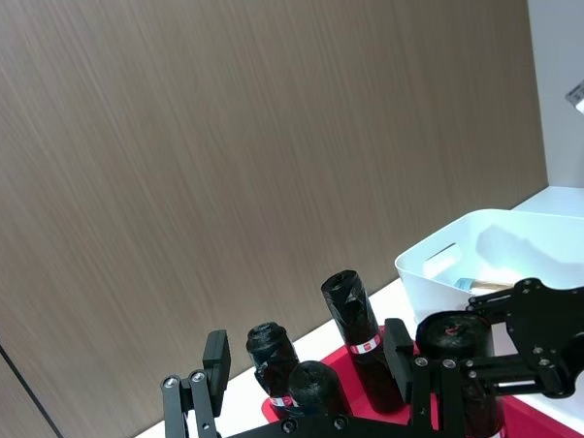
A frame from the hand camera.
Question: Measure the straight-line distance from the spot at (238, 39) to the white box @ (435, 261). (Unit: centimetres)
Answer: ~41.2 cm

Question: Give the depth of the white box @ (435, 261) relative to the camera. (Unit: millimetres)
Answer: Close to 547 mm.

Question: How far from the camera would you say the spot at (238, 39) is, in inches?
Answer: Depth: 20.0 in.

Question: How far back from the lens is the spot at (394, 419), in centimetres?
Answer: 41.7 cm from the camera.

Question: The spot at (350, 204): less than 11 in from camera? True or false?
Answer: False.

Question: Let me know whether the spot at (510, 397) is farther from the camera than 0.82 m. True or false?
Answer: False.

